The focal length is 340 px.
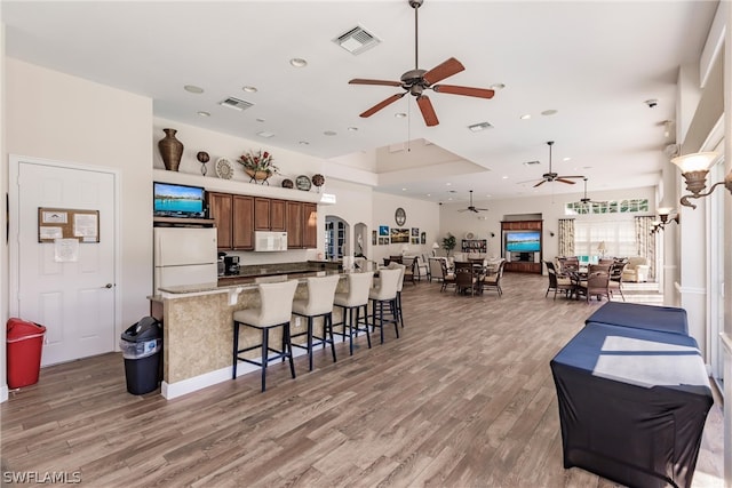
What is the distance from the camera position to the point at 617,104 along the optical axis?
4.74 meters

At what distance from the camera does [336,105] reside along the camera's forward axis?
4.84m

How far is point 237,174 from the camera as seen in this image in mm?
6285

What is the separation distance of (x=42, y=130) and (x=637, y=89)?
276 inches

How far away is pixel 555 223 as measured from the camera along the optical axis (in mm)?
14016

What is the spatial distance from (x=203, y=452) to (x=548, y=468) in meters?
2.35

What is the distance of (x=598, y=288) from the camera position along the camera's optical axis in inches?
320

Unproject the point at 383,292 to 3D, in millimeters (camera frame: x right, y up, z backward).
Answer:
(264, -714, -5082)

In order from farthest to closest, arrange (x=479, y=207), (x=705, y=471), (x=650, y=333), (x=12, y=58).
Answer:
(x=479, y=207) > (x=12, y=58) > (x=650, y=333) > (x=705, y=471)

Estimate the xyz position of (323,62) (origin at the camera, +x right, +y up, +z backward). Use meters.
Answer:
(-0.46, 1.95, -3.67)

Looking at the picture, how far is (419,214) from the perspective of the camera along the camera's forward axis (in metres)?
15.1

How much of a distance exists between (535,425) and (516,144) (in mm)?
5424

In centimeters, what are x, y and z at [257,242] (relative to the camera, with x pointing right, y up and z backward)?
(-193, 2, -612)

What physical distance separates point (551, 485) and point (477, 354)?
239 cm

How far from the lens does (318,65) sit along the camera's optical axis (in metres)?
3.74

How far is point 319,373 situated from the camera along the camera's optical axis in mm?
3828

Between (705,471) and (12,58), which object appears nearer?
(705,471)

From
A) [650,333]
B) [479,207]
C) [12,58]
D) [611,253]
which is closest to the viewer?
[650,333]

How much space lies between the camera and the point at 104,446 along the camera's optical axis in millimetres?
2447

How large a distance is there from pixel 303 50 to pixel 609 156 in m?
7.42

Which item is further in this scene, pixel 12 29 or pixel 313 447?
pixel 12 29

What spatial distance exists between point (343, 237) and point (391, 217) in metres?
2.85

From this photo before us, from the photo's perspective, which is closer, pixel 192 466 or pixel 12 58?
pixel 192 466
